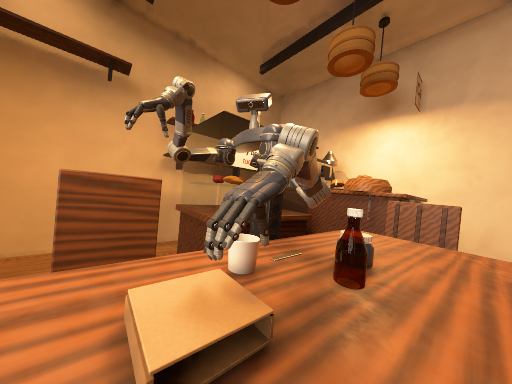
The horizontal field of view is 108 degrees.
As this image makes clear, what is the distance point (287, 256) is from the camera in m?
0.553

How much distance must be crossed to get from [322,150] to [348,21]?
1893 millimetres

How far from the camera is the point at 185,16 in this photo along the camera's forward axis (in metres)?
2.578

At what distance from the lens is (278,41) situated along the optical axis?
112.57 inches

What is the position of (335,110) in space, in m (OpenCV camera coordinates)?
(1.497, -1.535, 3.506)

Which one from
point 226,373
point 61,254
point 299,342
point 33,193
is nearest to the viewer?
point 226,373

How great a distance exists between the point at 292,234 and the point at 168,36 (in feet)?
11.304

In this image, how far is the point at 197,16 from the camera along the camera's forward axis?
2.561 m

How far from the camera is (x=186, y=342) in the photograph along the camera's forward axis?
17.6 centimetres

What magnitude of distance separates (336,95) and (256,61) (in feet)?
5.269

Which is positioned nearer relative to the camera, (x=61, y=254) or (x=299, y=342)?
(x=299, y=342)

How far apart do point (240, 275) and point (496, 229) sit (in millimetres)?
3096

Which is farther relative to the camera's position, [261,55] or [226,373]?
[261,55]

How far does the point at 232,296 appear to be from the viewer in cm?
25.7

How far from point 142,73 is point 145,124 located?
2.339 feet

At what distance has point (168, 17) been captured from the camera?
8.589ft

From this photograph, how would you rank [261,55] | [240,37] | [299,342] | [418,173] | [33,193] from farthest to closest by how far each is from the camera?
1. [261,55]
2. [240,37]
3. [418,173]
4. [33,193]
5. [299,342]

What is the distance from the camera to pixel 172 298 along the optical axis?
24.1cm

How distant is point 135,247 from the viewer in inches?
42.11

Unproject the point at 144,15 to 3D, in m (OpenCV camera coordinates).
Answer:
(-1.569, -2.484, 2.621)

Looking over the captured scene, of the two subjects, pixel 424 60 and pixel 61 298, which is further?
pixel 424 60

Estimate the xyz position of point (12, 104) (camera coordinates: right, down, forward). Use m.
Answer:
(-2.562, -0.921, 1.960)

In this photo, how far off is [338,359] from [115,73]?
11.452 feet
